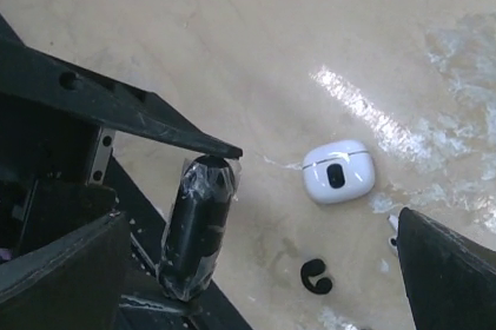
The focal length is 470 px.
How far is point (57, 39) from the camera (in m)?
0.529
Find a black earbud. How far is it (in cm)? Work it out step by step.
Pixel: (316, 268)
Edges: (308, 261), (321, 293)
Apparent size = sqrt((321 - 308)^2 + (293 - 261)^2) = 35 px
Real size ≈ 2.6 cm
Depth = focal length * real size / apparent size = 470 * 2.6 / 35 = 34.9 cm
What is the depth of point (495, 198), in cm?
32.0
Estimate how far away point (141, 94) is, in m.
0.250
